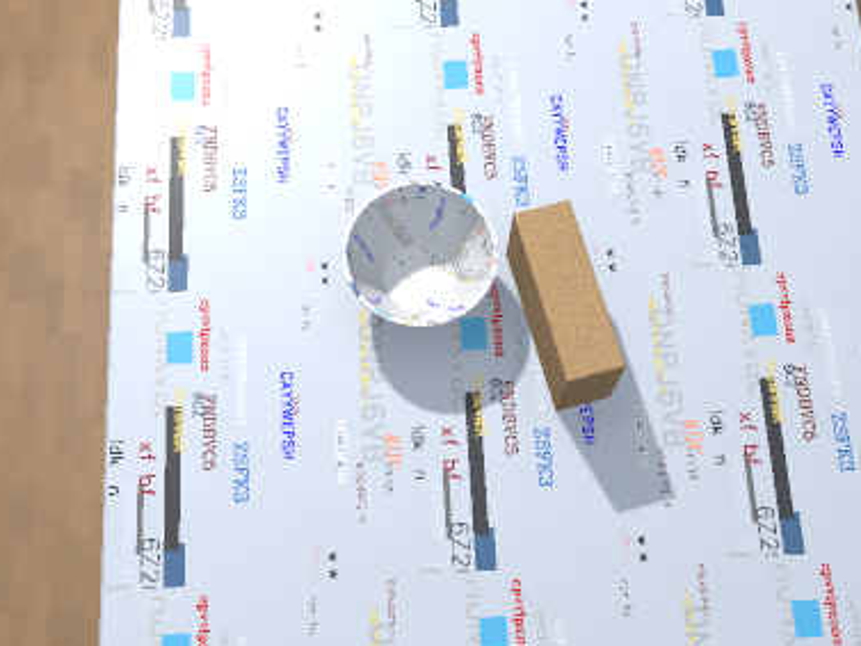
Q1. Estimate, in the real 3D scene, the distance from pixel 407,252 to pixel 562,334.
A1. 14 centimeters

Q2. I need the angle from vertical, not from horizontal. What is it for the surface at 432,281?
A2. 90°

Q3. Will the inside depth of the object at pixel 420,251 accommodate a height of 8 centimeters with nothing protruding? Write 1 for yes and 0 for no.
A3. 0

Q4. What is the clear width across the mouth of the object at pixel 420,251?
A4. 9 centimeters

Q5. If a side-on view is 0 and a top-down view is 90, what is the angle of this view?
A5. 72°

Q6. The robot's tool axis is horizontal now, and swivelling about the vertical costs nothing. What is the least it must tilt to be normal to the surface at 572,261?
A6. 90°

